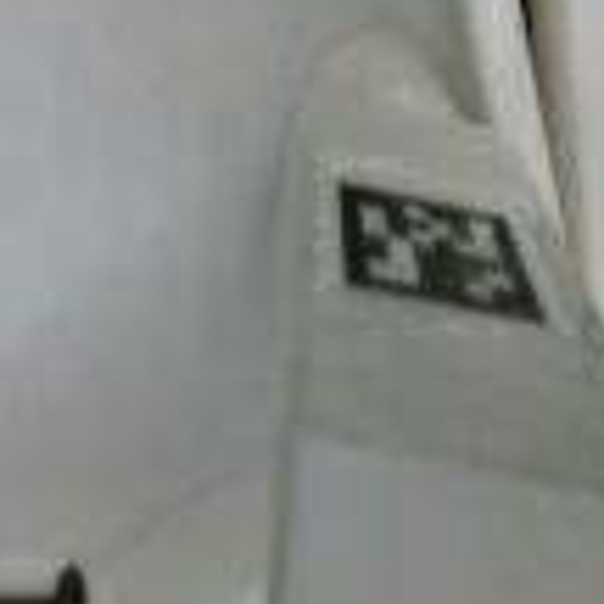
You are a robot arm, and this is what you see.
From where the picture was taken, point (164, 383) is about 6 inches away.
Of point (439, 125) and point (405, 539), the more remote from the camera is point (439, 125).
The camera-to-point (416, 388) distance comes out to 3 inches.
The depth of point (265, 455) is 6 inches.
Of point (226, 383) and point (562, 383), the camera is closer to point (562, 383).
